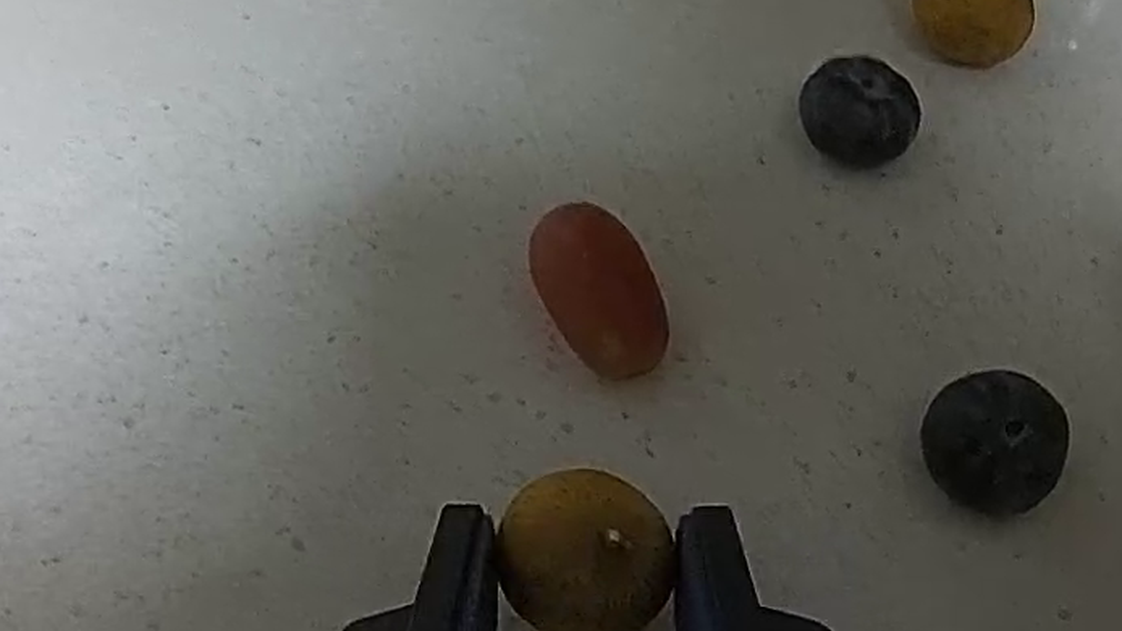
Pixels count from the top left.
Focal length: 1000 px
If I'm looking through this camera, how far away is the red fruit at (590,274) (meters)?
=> Depth: 0.150 m.
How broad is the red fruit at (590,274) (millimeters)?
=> I'd estimate 17 mm.
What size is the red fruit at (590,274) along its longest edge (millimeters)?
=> Somewhere around 29 mm.
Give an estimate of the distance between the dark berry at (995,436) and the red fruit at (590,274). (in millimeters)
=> ~65 mm
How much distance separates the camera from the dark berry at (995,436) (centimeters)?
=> Roughly 13.4 cm from the viewpoint.
